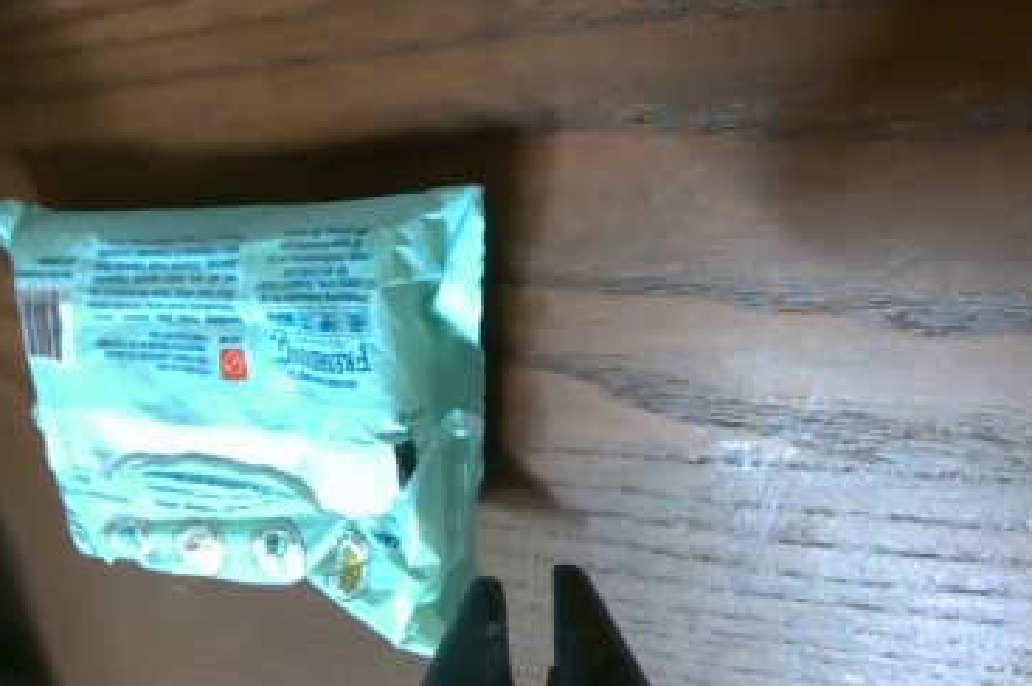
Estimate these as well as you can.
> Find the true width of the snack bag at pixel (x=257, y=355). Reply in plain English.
roughly 65 mm
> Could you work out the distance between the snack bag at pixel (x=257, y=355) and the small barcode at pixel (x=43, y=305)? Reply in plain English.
Around 56 mm.
